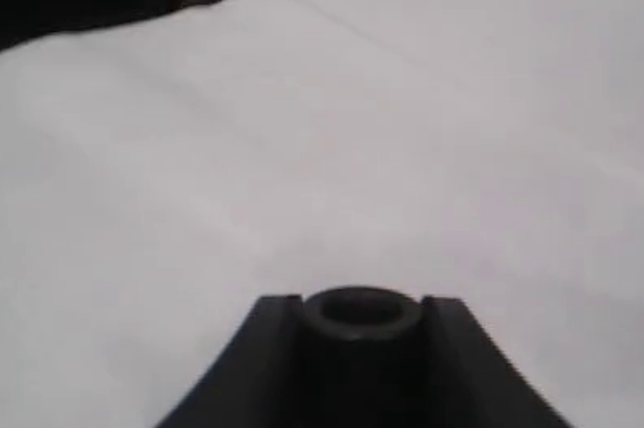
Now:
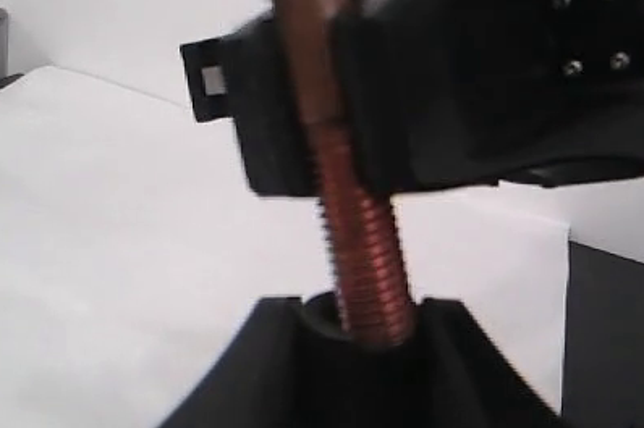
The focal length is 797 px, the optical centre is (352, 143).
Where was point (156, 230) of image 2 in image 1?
[346, 180]
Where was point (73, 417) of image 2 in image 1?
hidden
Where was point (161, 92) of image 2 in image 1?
[365, 31]
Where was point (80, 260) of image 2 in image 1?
[272, 201]
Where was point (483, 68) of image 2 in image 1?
moved
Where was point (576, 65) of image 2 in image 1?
moved
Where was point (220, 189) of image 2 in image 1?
[412, 147]
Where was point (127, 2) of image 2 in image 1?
out of view
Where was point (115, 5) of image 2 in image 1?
out of view
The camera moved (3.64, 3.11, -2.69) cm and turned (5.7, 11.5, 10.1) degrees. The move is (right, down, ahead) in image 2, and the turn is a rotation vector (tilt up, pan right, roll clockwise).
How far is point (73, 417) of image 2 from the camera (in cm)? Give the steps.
In image 1: hidden, so can't triangulate
Estimated depth ≈ 42.7 cm
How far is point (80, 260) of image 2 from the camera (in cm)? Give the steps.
In image 1: (272, 201)
Lens distortion: small
With the camera's turn undone = (272, 201) rotated by (-5.7, -11.5, -10.1) degrees = (123, 314)
Shift in y = 314 - 260 = 54 px
Pixels from centre = 314 - 143 = 171 px
Depth = (focal length * move down - pixels from centre * move ahead) / shift = (797 * 3.11 - 171 * (-2.69)) / 54 = (2478.67 - (-459.99)) / 54 = 2938.66 / 54 = 54.4 cm
